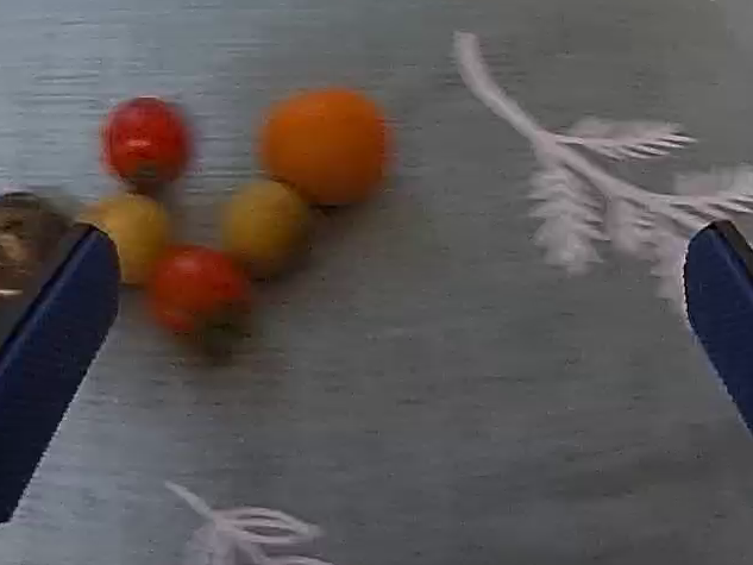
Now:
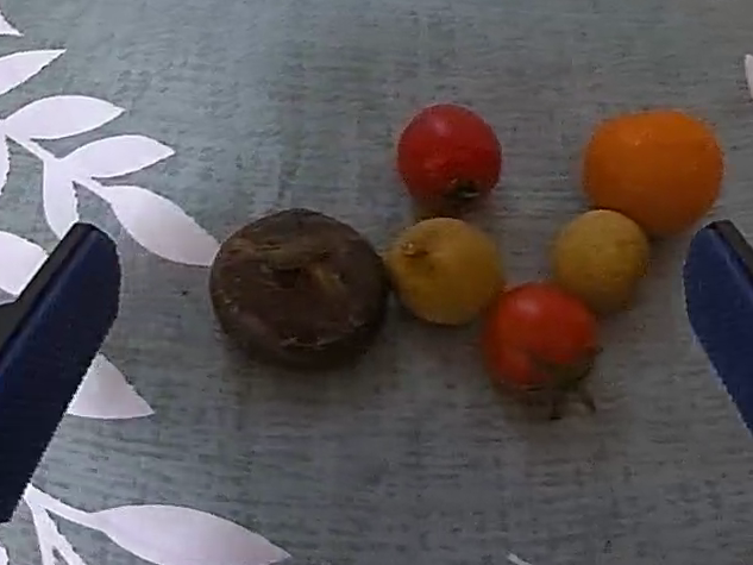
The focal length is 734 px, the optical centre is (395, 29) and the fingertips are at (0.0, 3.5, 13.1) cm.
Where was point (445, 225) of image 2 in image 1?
[125, 200]
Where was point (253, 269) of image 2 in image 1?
out of view
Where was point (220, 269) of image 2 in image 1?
out of view
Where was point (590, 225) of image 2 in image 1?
[249, 195]
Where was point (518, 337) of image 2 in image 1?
[177, 294]
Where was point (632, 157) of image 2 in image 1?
[302, 134]
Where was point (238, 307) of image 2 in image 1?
out of view
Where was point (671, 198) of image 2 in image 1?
[341, 168]
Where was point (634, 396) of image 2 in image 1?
[301, 350]
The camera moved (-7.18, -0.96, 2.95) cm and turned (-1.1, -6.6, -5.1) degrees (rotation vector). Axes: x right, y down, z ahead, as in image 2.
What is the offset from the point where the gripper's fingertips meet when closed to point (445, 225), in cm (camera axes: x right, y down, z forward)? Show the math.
Same point in image 1: (125, 200)
Lens distortion: too large to triangulate
Depth ≈ 17.4 cm
Right of the camera ≈ 1.2 cm
Down from the camera ≈ 4.8 cm
From the fingertips = (right, down, depth) - fingertips = (1.2, 4.8, 17.4) - (0.0, 3.5, 13.1) = (1.2, 1.3, 4.3) cm
Between the fingers? no
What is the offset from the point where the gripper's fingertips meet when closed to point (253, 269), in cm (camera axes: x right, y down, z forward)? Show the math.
Same point in image 1: out of view, so can't triangulate
Depth ≈ 15.9 cm
Right of the camera ≈ -3.2 cm
Down from the camera ≈ 5.5 cm
From the fingertips = (right, down, depth) - fingertips = (-3.2, 5.5, 15.9) - (0.0, 3.5, 13.1) = (-3.2, 2.0, 2.8) cm
Between the fingers? no
